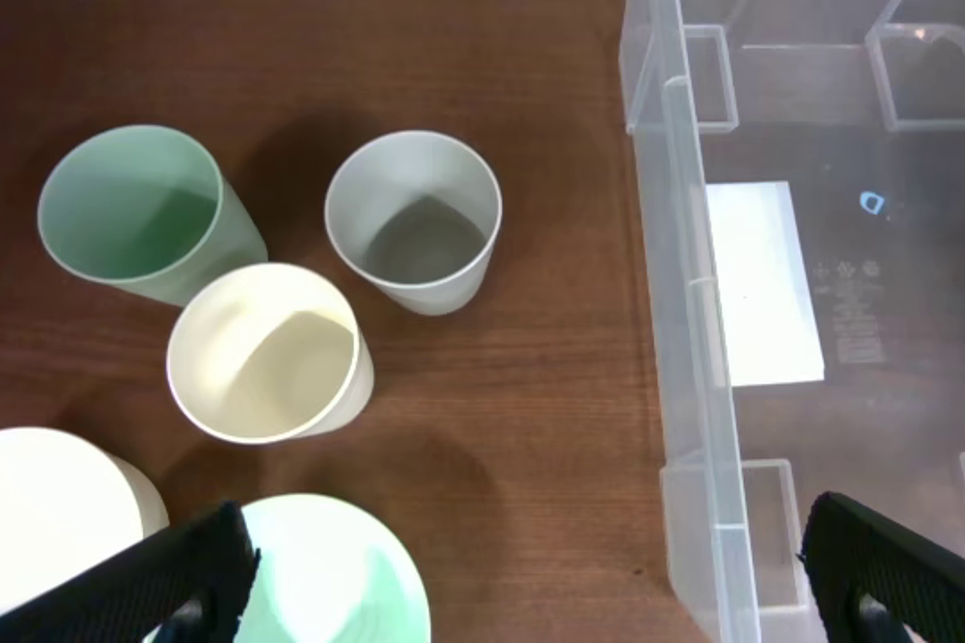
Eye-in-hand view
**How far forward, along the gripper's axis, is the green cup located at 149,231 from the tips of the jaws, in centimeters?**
22.6

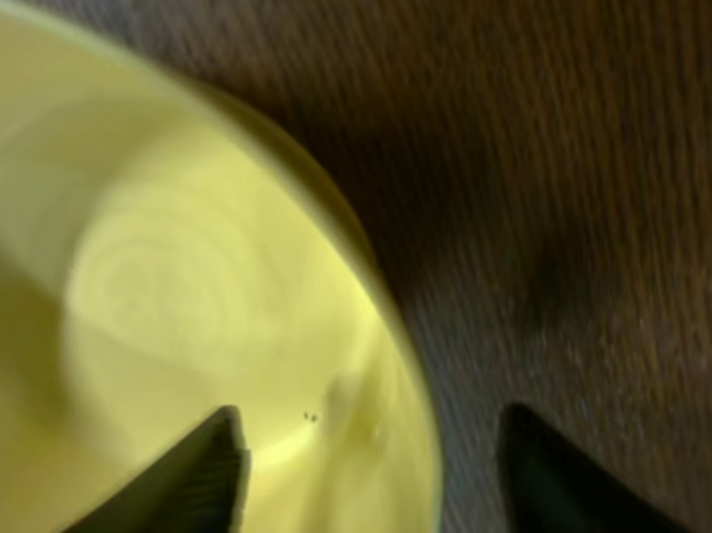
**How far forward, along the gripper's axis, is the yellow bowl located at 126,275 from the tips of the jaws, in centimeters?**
3.1

